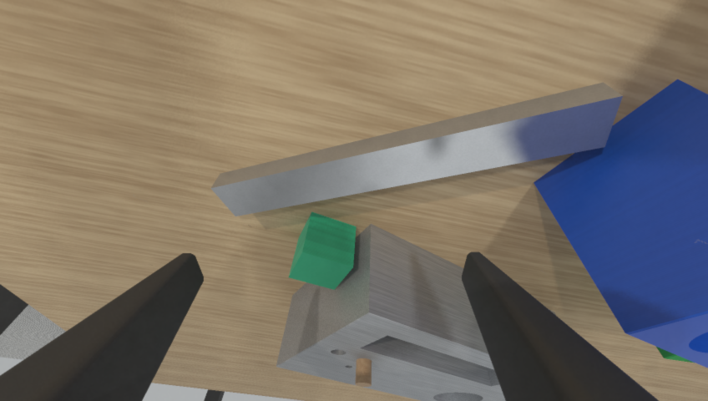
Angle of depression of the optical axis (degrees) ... 45 deg
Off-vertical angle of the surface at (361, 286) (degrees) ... 0 deg
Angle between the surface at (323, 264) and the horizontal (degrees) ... 0 deg
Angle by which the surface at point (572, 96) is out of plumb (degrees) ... 0 deg
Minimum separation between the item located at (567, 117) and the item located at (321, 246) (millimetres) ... 18 mm
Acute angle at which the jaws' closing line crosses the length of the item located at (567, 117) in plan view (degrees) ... 17 deg
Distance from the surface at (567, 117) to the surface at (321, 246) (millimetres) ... 124 mm
